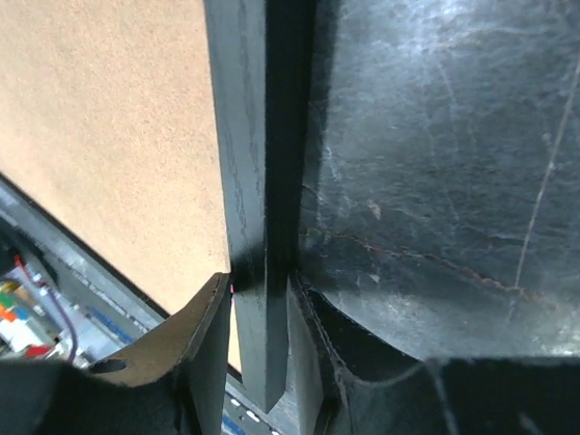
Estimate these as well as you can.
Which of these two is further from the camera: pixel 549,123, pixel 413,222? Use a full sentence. Of pixel 549,123 and pixel 413,222, the one farther from the camera is pixel 413,222.
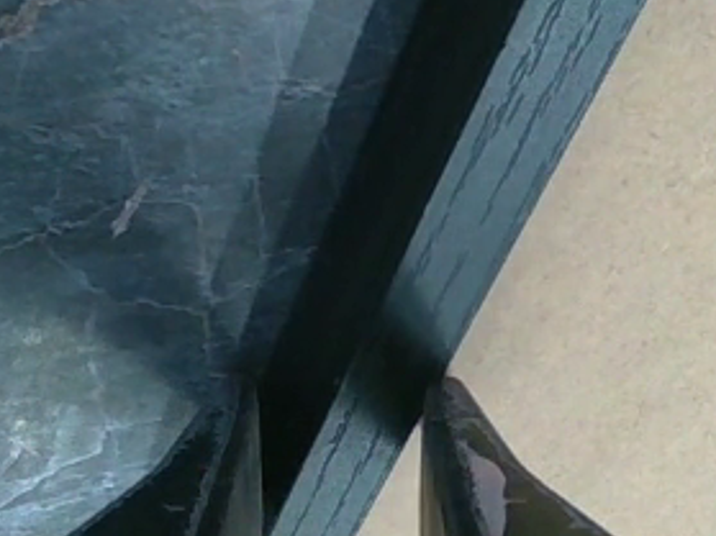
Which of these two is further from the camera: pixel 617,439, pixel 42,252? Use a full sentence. Of pixel 617,439 and pixel 42,252, the one farther from the camera is pixel 617,439.
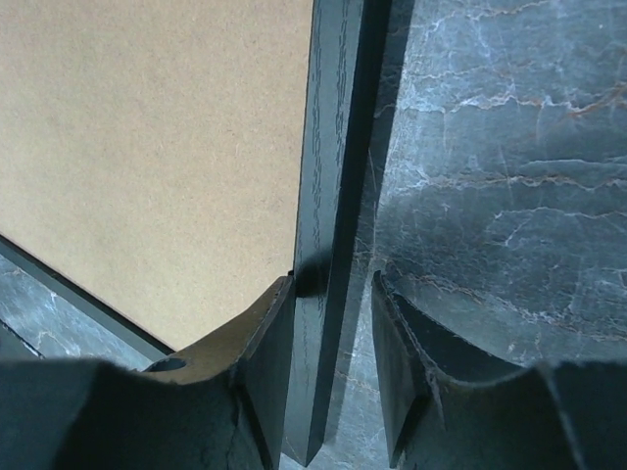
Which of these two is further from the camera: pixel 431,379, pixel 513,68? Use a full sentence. Of pixel 431,379 and pixel 513,68, the one farther from the camera is pixel 513,68.
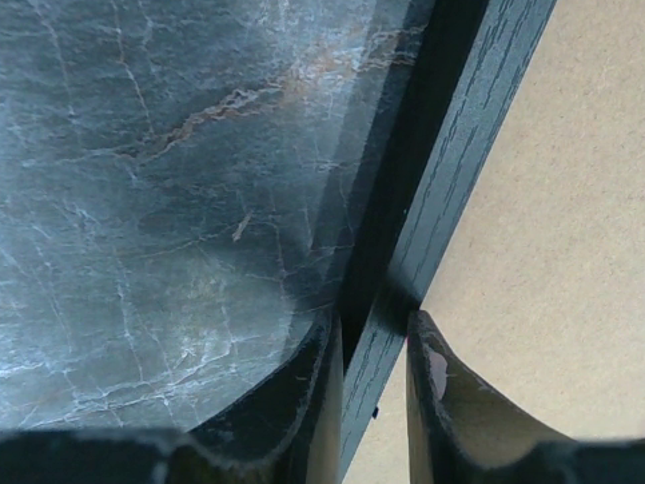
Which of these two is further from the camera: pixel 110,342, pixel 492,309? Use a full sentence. Of pixel 110,342 and pixel 492,309, the one farther from the camera is pixel 492,309.
